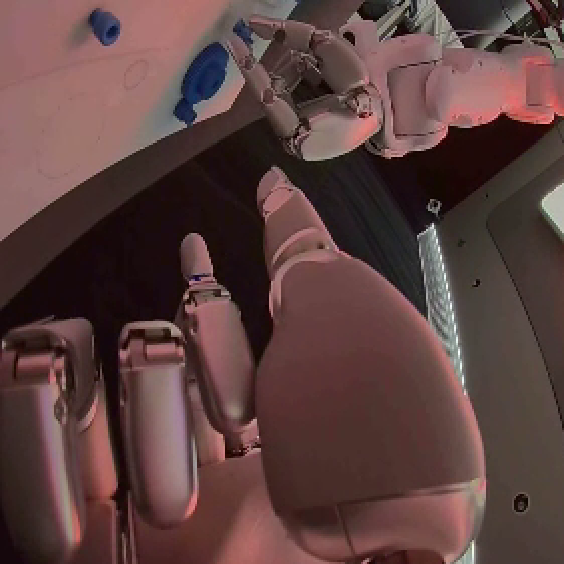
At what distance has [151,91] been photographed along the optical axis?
0.675 feet

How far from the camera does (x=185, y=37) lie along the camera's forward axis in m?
0.19

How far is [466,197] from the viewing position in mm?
2437

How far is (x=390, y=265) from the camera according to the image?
1.98 meters

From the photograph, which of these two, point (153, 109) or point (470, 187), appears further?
point (470, 187)

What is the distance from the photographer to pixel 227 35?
0.789 ft

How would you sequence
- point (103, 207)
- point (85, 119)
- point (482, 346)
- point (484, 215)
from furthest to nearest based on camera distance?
1. point (484, 215)
2. point (482, 346)
3. point (103, 207)
4. point (85, 119)

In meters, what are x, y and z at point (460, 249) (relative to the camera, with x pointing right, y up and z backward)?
(1.725, 0.259, -2.298)

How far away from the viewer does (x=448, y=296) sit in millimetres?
2221

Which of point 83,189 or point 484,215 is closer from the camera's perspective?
point 83,189

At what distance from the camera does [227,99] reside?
387mm

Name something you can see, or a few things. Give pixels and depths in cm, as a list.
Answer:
- gear (209, 79): 25.1 cm

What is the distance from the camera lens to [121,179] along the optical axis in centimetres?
28.3

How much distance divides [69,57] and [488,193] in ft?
10.18

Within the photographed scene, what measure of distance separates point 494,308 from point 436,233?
1060 mm

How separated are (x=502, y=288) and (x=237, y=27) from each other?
2389 mm

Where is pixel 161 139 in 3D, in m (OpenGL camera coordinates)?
(-0.154, 0.150, -0.312)

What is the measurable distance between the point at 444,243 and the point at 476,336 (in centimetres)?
96.6
